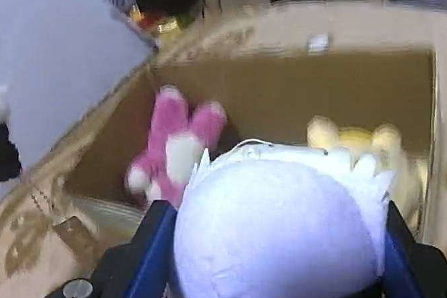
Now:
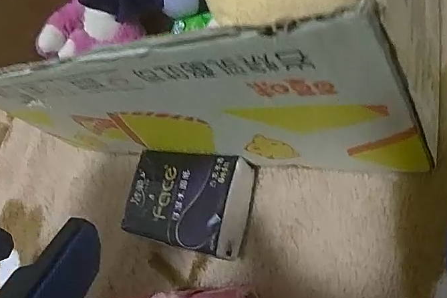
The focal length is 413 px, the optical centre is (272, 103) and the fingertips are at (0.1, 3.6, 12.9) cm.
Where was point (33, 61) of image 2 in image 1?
[130, 203]
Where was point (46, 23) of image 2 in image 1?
[134, 163]
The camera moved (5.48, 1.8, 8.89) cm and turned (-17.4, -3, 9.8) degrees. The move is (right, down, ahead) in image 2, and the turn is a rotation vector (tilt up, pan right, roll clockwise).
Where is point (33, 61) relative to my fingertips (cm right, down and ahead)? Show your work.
Match in image 1: (130, 203)
Lens distortion: too large to triangulate
Estimated depth ≈ 23.6 cm
Right of the camera ≈ -15.7 cm
Down from the camera ≈ -2.7 cm
From the fingertips = (right, down, depth) − fingertips = (-15.7, -2.7, 23.6) − (0.1, 3.6, 12.9) = (-15.8, -6.3, 10.7) cm
Between the fingers? no
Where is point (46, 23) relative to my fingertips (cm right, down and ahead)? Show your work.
Match in image 1: (134, 163)
Lens distortion: too large to triangulate
Estimated depth ≈ 24.4 cm
Right of the camera ≈ -15.2 cm
Down from the camera ≈ -5.4 cm
From the fingertips = (right, down, depth) − fingertips = (-15.2, -5.4, 24.4) − (0.1, 3.6, 12.9) = (-15.3, -9.0, 11.5) cm
Between the fingers? no
